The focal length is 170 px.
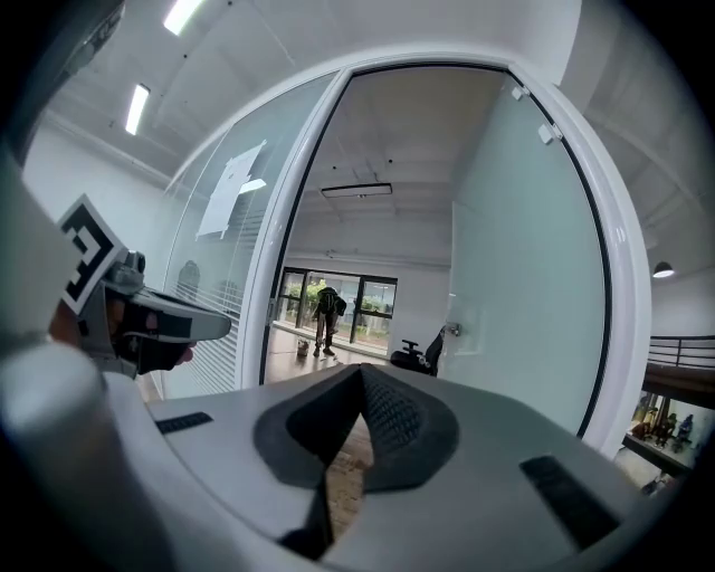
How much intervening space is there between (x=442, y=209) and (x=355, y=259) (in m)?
2.247

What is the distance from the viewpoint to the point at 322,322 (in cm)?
338.7

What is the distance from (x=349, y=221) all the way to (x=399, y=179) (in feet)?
6.122

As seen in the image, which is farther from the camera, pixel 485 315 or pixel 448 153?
pixel 448 153

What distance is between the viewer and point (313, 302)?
4711 mm

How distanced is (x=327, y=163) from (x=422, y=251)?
2609 mm

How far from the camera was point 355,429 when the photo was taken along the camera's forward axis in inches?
48.43

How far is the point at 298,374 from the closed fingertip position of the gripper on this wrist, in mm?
2512

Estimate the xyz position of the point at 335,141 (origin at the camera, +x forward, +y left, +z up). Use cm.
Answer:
(221.9, 34.9, 228.3)

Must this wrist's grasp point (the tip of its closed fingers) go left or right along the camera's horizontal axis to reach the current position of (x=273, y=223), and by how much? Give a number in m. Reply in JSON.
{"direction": "left", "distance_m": 0.251}

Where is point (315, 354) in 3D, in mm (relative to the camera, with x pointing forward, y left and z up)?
(3100, 819, -1389)

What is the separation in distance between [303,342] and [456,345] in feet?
8.764

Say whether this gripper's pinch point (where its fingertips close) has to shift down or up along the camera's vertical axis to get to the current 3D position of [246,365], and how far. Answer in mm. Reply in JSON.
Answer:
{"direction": "down", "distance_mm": 190}

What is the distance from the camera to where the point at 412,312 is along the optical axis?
11.484ft

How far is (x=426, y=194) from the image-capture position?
2982 mm

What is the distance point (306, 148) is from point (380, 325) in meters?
3.873

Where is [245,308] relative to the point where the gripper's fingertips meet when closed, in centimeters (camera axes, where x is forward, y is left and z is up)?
(34.2, 32.9, -2.3)

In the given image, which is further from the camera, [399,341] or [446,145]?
[399,341]

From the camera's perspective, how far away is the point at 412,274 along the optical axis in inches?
142.85

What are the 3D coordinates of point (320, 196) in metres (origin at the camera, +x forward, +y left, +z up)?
(3.682, 0.886, 2.077)

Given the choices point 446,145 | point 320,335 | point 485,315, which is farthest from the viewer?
point 320,335

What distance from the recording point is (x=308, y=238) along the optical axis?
179.87 inches

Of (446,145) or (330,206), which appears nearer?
(446,145)

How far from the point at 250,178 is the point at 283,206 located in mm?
375

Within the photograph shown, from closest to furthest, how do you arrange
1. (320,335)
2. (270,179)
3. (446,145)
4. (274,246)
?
1. (274,246)
2. (270,179)
3. (446,145)
4. (320,335)

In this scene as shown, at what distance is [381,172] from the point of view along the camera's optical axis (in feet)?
8.707

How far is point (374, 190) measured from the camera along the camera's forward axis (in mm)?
2493
